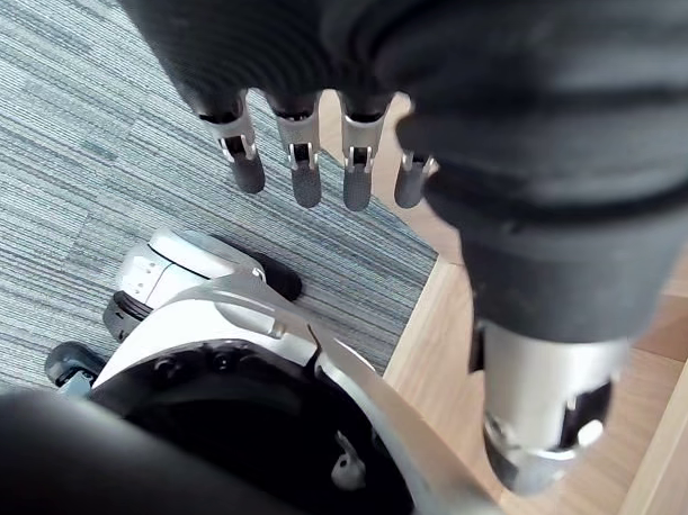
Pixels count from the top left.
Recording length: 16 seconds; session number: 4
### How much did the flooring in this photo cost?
The photo can't show what the flooring cost, so I can't tell.

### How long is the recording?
16 seconds

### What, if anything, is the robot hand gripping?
Nothing

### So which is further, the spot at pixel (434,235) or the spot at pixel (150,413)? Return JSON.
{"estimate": "spot at pixel (434,235)"}

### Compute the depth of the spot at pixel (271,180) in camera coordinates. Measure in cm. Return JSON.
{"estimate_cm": 60.9}

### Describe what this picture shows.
A dark robotic hand with metallic finger joints reaches over a striped grey floor, with a white and black piece of equipment below it and light wooden surfaces to the right.

